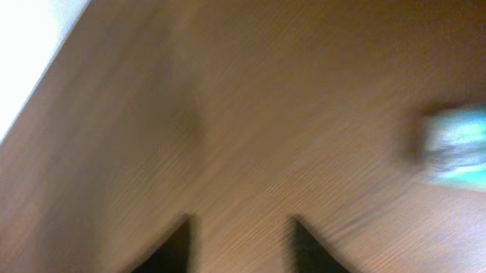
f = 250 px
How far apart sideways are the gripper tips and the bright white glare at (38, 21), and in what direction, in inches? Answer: The horizontal offset in the image from the tool tip to the bright white glare at (38, 21) is 10.3 in left.
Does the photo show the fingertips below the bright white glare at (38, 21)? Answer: Yes.
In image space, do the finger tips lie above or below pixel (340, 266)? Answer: The finger tips appear above pixel (340, 266) in the photo.
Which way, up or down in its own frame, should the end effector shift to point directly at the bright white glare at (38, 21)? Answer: To aim directly at the bright white glare at (38, 21), the end effector must shift, in its own frame, up.
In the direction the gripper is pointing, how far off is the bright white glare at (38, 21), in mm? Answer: The remaining forward travel before the fingers are even with the bright white glare at (38, 21) is 273 mm.
